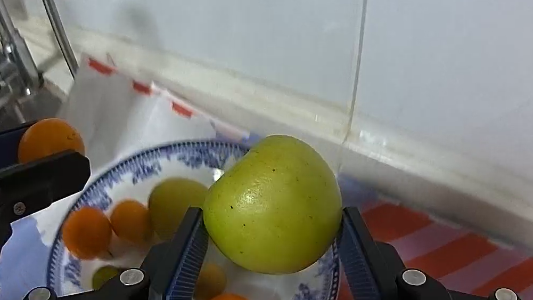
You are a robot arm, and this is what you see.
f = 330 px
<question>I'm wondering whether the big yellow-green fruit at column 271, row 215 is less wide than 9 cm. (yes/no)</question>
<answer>Yes</answer>
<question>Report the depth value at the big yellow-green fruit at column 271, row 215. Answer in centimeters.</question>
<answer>Approximately 9.6 cm</answer>
